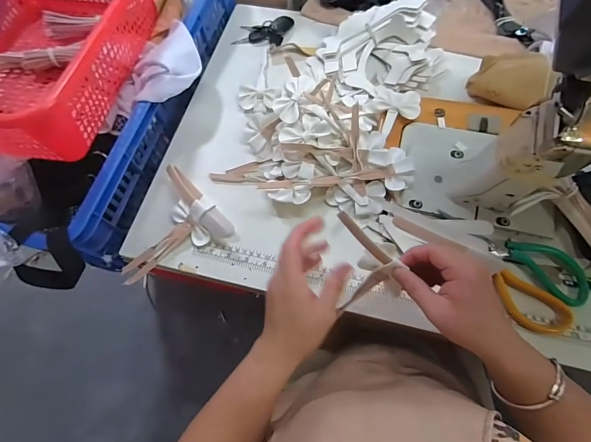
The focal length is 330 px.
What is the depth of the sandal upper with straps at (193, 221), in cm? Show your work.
Endpoints: (177, 167), (126, 284)
Real size ≈ 17.7 cm
Size in pixels = sqrt((177 - 126)^2 + (284 - 167)^2) = 128 px
Depth = focal length * real size / size in pixels = 330 * 17.7 / 128 = 45.6 cm
